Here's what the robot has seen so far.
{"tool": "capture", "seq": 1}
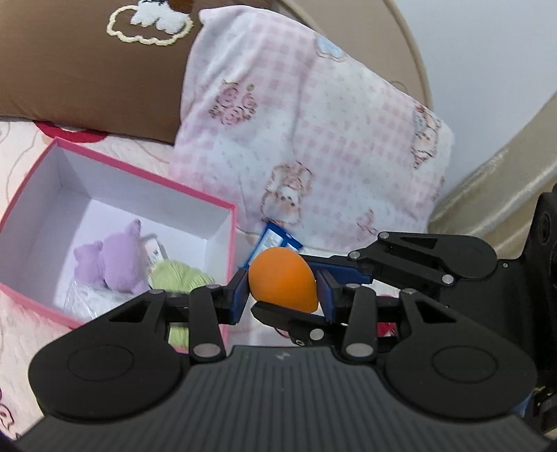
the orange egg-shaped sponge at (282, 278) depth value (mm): 143
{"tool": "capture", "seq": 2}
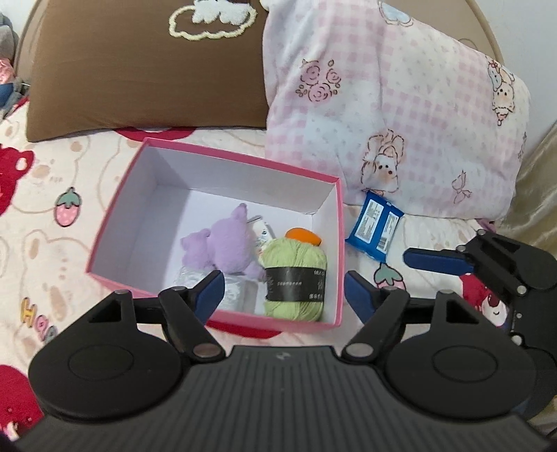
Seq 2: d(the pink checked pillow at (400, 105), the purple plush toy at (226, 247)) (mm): 371
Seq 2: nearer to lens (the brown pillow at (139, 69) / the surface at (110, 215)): surface at (110, 215)
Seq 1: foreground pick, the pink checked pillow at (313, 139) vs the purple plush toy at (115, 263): purple plush toy
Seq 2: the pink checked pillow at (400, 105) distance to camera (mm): 393
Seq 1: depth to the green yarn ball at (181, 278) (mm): 285
